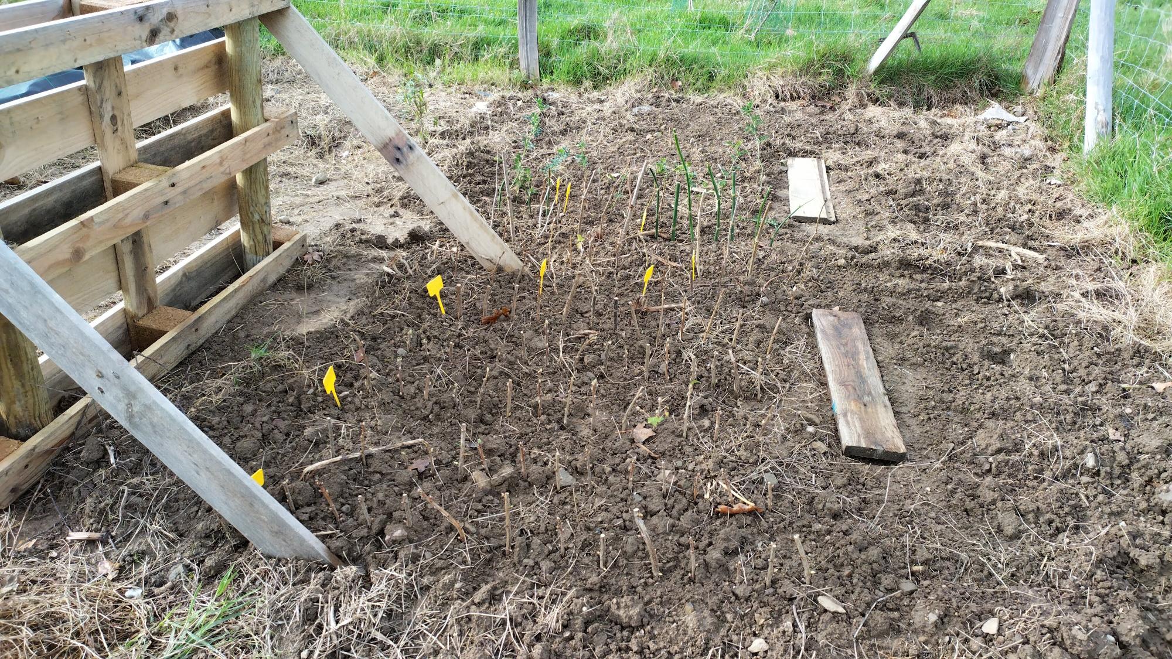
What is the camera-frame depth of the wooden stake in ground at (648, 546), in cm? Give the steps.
Edge pixels: (635, 508), (659, 576)
Real span across the view ≈ 21.2 cm
Apparent span = √((659 - 635)² + (576 - 508)²) = 72 px
Focal length ≈ 760 px
Distance = focal length · real span / apparent span = 760 · 21.2 / 72 = 223.8 cm
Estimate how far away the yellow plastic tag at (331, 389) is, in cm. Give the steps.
Edge pixels: (331, 365), (340, 407)
Real span across the view ≈ 14.6 cm
Apparent span = √((340 - 331)² + (407 - 365)²) = 43 px
Distance = focal length · real span / apparent span = 760 · 14.6 / 43 = 258.0 cm
